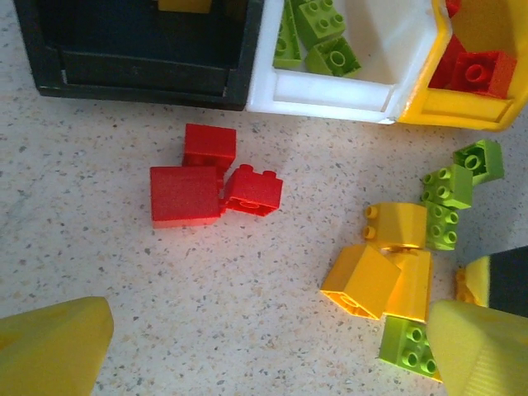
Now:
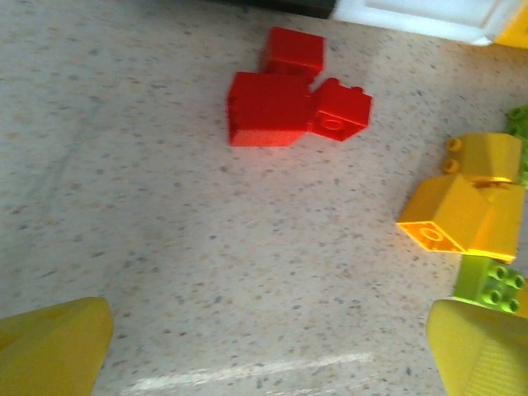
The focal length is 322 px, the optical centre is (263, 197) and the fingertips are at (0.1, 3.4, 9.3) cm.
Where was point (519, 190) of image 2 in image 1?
[425, 255]
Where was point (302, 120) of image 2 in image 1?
[214, 207]
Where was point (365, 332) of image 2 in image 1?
out of view
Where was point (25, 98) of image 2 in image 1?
out of view
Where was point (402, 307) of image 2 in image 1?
[328, 373]
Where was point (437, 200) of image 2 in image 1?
[349, 271]
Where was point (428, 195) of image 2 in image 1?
[344, 265]
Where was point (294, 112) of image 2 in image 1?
[207, 200]
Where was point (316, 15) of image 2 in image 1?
[232, 108]
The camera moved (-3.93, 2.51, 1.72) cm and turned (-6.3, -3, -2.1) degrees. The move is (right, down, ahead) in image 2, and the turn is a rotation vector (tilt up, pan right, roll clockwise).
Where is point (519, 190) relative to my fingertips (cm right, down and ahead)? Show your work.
In image 1: (425, 255)
Lens distortion: small
Without the rotation = (425, 255) rotated by (6.3, 3, 2.1) degrees = (442, 226)
Shift in x = 442 - 519 = -77 px
Pixels from centre = 442 - 263 = 179 px
Depth = (focal length * move right - pixels from centre * move ahead) / shift = (322 * (-3.93) - 179 * 1.72) / (-77) = (-1265.46 - 307.88) / (-77) = -1573.34 / (-77) = 20.4 cm
Right of the camera ≈ 16.4 cm
Down from the camera ≈ -0.5 cm
From the fingertips = (right, down, depth) - fingertips = (16.4, -0.5, 20.4) - (0.1, 3.4, 9.3) = (16.3, -3.9, 11.1) cm
Between the fingers? no
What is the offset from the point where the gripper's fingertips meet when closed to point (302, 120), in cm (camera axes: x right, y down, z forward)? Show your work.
In image 1: (214, 207)
Lens distortion: small
Without the rotation = (214, 207) rotated by (6.3, 3, 2.1) degrees = (231, 170)
Shift in x = 231 - 302 = -71 px
Pixels from centre = 231 - 263 = -32 px
Depth = (focal length * move right - pixels from centre * move ahead) / shift = (322 * (-3.93) - (-32) * 1.72) / (-71) = (-1265.46 - (-55.04)) / (-71) = -1210.42 / (-71) = 17.0 cm
Right of the camera = (x - centre x) * depth / focal length = (302 - 263) * 17.0 / 322 = 2.1 cm
Down from the camera = (y - centre y) * depth / focal length = (120 - 197) * 17.0 / 322 = -4.1 cm
From the fingertips = (right, down, depth) - fingertips = (2.1, -4.1, 17.0) - (0.1, 3.4, 9.3) = (2.0, -7.5, 7.7) cm
Between the fingers? no
